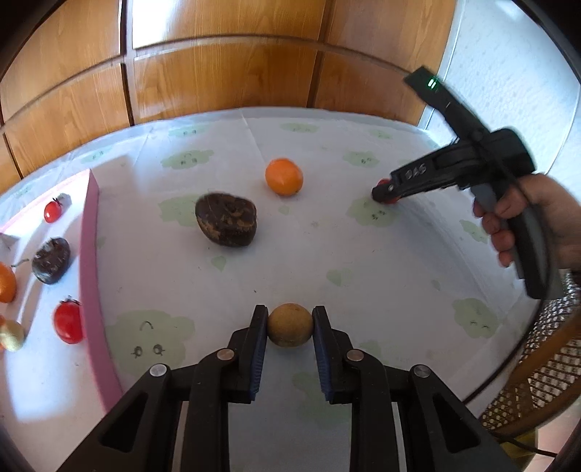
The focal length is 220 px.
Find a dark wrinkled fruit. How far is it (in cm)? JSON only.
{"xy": [227, 218], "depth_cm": 14.8}
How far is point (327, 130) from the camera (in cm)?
34.2
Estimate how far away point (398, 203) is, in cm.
24.0
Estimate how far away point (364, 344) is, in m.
0.132
